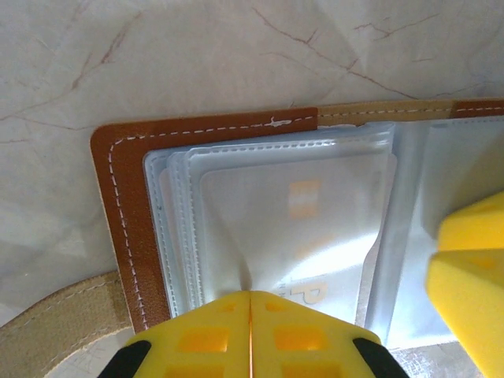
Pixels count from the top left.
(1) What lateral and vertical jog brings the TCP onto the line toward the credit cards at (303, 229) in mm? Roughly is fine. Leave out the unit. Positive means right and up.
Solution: (15, 24)
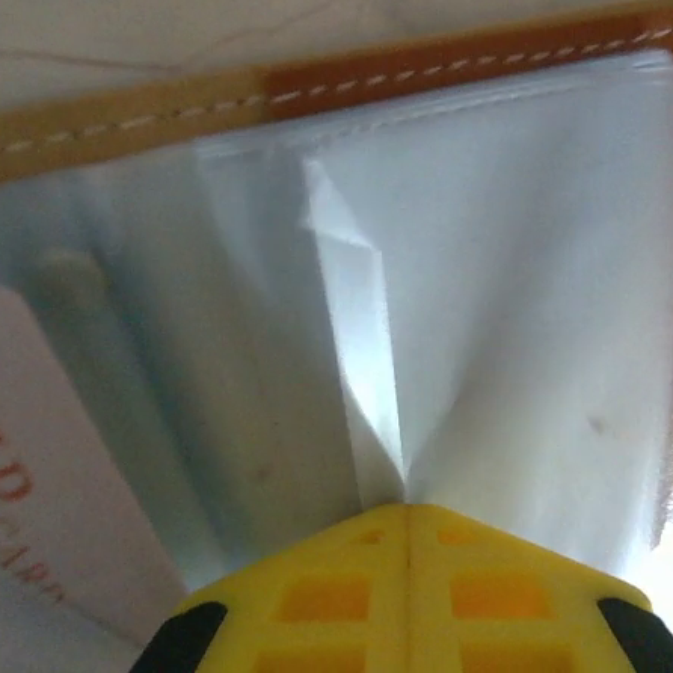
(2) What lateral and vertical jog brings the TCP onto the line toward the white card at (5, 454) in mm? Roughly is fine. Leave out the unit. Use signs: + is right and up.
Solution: (-39, 35)
